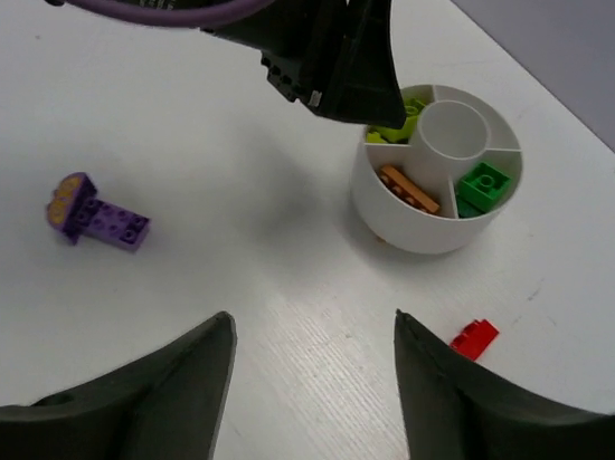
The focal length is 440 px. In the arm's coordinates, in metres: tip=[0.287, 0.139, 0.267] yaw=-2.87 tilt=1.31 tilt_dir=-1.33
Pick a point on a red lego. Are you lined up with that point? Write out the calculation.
Red lego: at (480, 334)
Where the gripper would land if it went straight down: (286, 412)
Error right in the picture ≈ 0.168 m
Error up in the picture ≈ 0.067 m
Picture right, in the arm's axes = (cos(yaw), sin(yaw)) = (cos(-2.87), sin(-2.87)) = (-0.963, -0.268)
Picture up, in the arm's axes = (-sin(yaw), cos(yaw)) = (0.268, -0.963)
Move = error right × picture right + error up × picture up = 0.168 × (-0.963, -0.268) + 0.067 × (0.268, -0.963) = (-0.144, -0.110) m
Goal = tip + move = (0.287, 0.139) + (-0.144, -0.110) = (0.143, 0.029) m
Length of the move = √((-0.144)² + (-0.110)²) = 0.181 m
Lined up (within 0.02 m)? 0.181 ≥ 0.02, so no
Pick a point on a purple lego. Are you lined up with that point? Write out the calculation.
Purple lego: at (75, 211)
Where the gripper would land if it went straight down: (286, 412)
Error right in the picture ≈ -0.206 m
Error up in the picture ≈ 0.170 m
Picture right, in the arm's axes = (cos(yaw), sin(yaw)) = (cos(-2.87), sin(-2.87)) = (-0.963, -0.268)
Picture up, in the arm's axes = (-sin(yaw), cos(yaw)) = (0.268, -0.963)
Move = error right × picture right + error up × picture up = -0.206 × (-0.963, -0.268) + 0.170 × (0.268, -0.963) = (0.244, -0.109) m
Goal = tip + move = (0.287, 0.139) + (0.244, -0.109) = (0.531, 0.030) m
Length of the move = √(0.244² + (-0.109)²) = 0.267 m
Lined up (within 0.02 m)? 0.267 ≥ 0.02, so no
